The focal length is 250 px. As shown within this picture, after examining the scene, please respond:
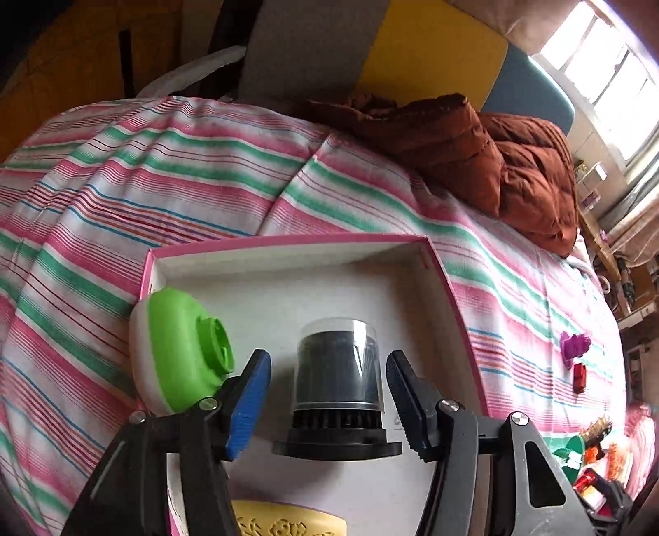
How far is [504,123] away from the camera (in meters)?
0.361

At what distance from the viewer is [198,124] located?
0.223 m

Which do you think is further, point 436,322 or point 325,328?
point 436,322

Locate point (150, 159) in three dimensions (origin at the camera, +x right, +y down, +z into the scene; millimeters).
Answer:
(-177, -128, 184)

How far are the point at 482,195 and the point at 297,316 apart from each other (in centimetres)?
25.5

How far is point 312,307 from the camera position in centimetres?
15.9

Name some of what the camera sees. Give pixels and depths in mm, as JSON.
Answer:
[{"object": "shallow pink-edged box", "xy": [288, 264], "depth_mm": 162}, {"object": "dark jar", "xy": [338, 371], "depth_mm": 96}]

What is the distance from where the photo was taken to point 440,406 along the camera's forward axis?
0.072 m

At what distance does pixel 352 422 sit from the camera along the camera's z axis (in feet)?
0.277

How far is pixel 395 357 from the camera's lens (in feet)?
0.338

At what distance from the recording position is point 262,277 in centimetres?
15.8

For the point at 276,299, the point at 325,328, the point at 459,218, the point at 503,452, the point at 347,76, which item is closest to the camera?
the point at 503,452

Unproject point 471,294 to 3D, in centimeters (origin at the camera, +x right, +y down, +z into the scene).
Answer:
(12.7, 0.5, 19.7)

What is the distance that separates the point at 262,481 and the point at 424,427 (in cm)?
9.8

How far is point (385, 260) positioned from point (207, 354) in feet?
0.445

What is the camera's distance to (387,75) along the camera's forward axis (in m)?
0.525

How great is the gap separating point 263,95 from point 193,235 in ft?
2.485

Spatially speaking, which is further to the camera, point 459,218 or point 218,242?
point 459,218
